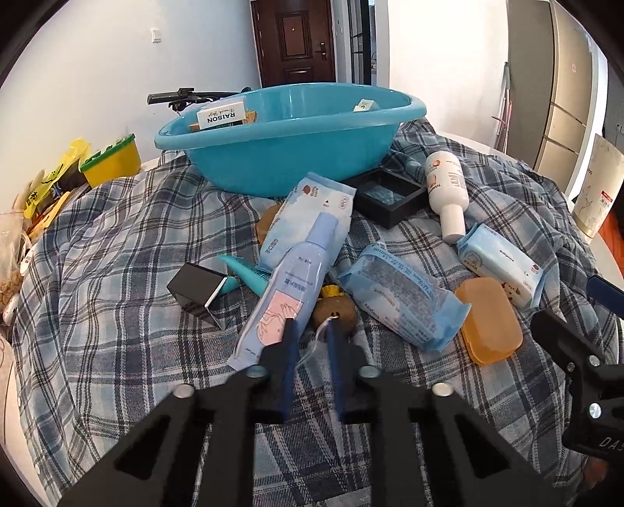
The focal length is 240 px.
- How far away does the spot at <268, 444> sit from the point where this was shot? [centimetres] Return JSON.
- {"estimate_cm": 10.0}
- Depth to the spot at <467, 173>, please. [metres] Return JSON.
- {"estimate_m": 0.246}
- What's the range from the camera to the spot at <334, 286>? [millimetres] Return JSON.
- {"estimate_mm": 144}
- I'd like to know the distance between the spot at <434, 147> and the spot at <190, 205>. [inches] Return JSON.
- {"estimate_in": 14.9}
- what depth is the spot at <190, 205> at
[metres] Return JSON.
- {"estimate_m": 0.264}
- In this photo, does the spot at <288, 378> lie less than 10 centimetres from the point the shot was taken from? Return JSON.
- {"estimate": true}
